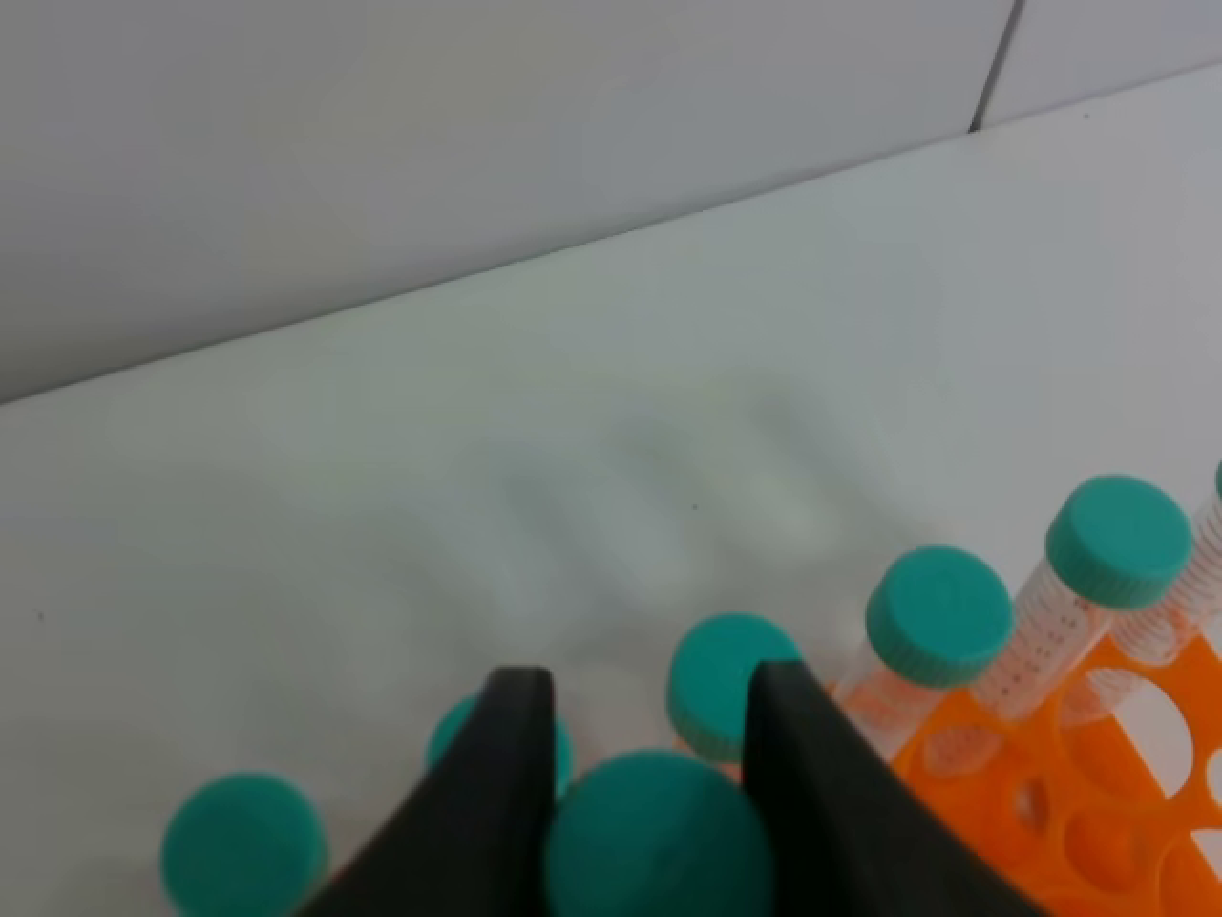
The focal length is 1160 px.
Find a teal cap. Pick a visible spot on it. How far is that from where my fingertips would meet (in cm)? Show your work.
Where the fingertips would meet: pixel (653, 744), depth ≈ 12.4 cm
Teal cap: pixel (655, 835), depth ≈ 9.7 cm
Forward = object depth - fingertip depth = 9.7 - 12.4 = -2.7 cm
Right of the fingertips ≈ -0.1 cm
Down from the fingertips ≈ 0.1 cm
Straight-line distance = sqrt(forward^2 + right^2 + down^2) = sqrt((-2.7)^2 + (-0.1)^2 + 0.1^2) = 2.7 cm
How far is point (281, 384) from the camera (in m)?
0.386
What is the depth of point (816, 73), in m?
0.419
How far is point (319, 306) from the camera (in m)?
0.414
